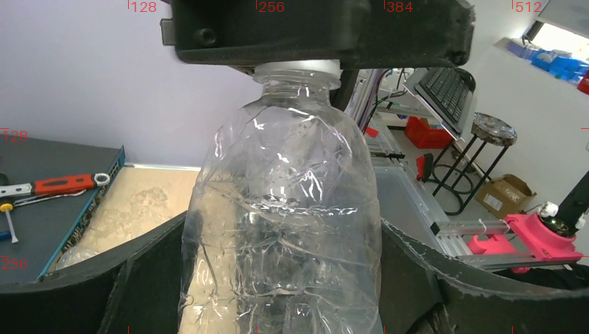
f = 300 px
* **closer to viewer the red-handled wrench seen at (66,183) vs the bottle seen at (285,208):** bottle
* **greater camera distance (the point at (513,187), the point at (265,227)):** point at (513,187)
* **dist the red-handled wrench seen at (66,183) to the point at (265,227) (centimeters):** 70.4
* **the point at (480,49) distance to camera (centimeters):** 264.1
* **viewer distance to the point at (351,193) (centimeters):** 10.4
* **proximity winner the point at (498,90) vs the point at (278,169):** point at (278,169)
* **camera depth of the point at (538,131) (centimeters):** 223.5
